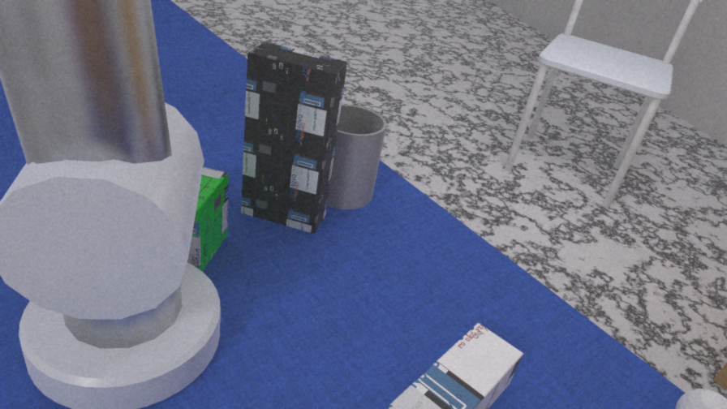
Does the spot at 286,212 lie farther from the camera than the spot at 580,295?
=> No
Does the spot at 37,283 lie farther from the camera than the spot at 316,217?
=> No
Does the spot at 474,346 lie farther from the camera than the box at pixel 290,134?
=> No
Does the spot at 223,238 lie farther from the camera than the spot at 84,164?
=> Yes
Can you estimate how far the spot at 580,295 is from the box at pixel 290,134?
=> 1.306m
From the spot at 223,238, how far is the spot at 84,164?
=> 0.257m
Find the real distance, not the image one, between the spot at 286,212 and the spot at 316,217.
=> 0.034m
